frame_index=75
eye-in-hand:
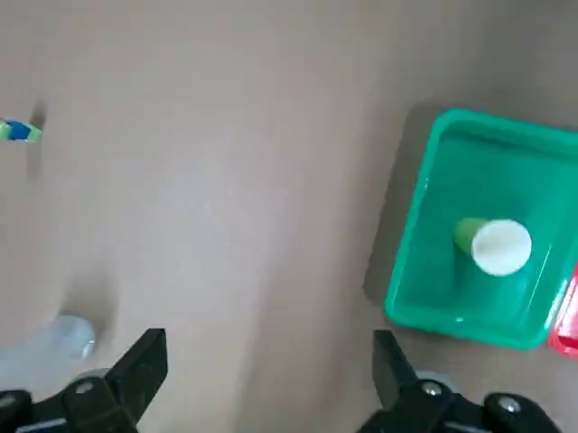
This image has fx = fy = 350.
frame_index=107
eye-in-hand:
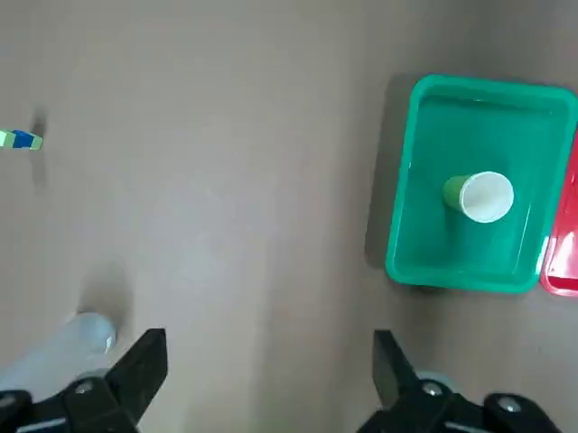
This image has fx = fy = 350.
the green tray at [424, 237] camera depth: 23.4 in
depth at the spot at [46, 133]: 22.5 in
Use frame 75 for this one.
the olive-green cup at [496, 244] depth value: 17.8 in
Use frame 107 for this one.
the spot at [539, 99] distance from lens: 20.8 in
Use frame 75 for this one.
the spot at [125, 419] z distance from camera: 3.0 in
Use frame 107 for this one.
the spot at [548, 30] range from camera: 21.2 in
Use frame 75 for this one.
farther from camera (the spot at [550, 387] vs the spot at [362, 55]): the spot at [550, 387]
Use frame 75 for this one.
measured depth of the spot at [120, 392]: 4.2 in
